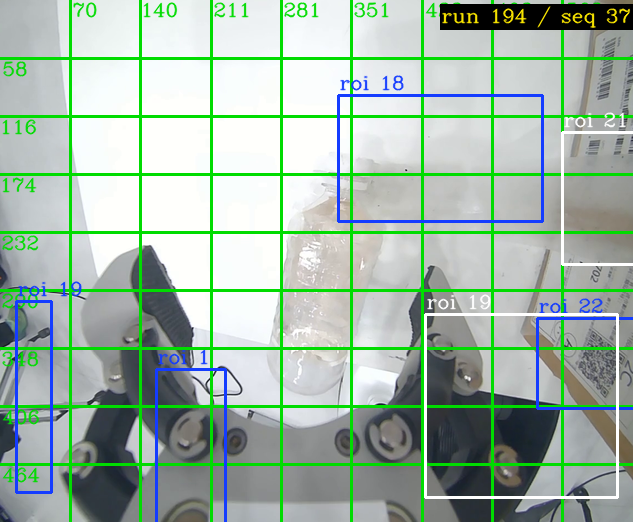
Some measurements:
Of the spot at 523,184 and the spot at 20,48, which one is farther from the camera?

The spot at 20,48

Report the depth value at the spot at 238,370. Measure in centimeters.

About 109.8cm

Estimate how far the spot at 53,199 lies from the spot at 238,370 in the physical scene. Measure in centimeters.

About 109.5cm

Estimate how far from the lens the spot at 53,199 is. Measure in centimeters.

About 99.1cm

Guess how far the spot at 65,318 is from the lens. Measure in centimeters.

About 121.3cm

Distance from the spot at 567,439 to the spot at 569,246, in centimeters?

About 66.9cm

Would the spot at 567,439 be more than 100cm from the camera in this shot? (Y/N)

N

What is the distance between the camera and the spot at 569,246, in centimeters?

About 18.6cm

